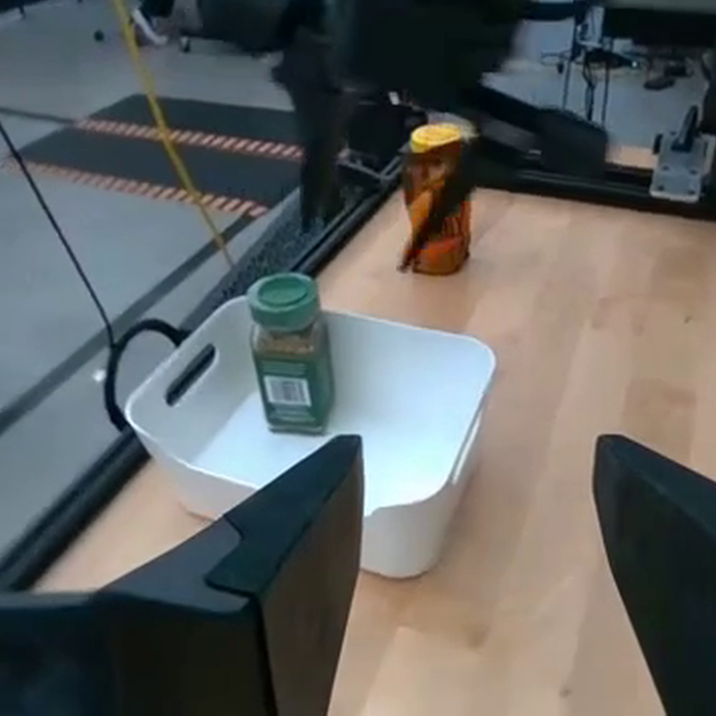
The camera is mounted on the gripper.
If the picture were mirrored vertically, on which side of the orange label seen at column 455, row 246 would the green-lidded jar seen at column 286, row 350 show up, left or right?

left

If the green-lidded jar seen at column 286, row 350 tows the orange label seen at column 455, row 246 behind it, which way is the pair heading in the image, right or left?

left

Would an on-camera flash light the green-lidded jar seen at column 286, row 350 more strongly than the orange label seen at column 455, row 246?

yes

